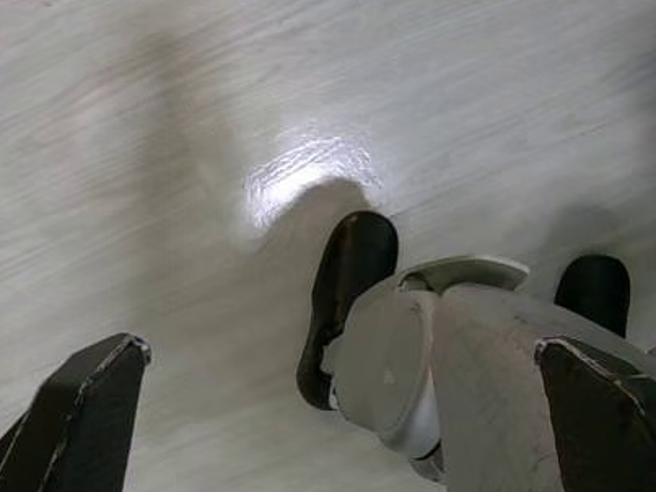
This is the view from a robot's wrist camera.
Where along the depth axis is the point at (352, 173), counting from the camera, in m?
~0.631 m
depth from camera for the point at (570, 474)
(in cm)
~9.9 cm
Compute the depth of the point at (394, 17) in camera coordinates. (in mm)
~613 mm
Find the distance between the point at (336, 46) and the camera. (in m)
~0.612 m
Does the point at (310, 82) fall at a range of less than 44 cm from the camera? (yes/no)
No
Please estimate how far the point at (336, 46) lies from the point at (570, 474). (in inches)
~21.9 in
